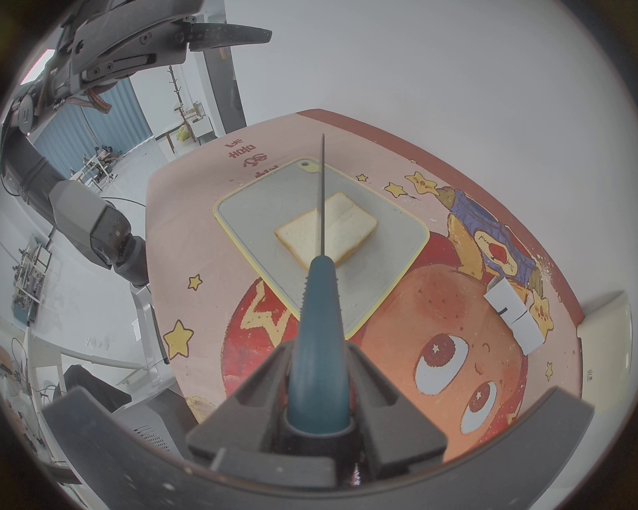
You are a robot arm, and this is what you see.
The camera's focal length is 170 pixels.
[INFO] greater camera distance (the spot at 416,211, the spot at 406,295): the spot at 416,211
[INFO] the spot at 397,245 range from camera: 19.7cm
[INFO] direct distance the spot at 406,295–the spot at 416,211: 13.6cm
